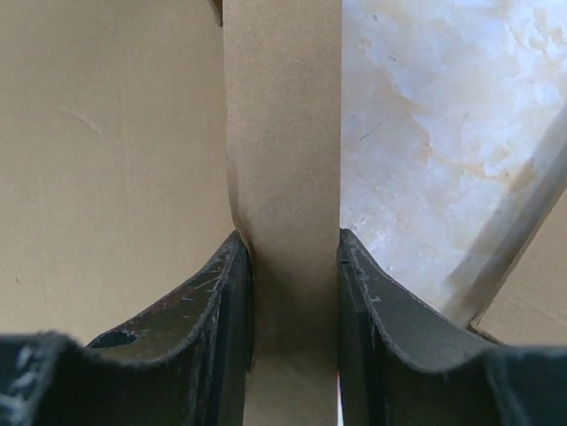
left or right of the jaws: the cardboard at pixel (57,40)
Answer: Left.
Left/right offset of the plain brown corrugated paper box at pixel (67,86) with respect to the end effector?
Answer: Left: 11.3 cm.
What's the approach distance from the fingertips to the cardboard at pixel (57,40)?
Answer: 12.2 cm.
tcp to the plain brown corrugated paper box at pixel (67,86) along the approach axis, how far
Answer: 10.8 cm.
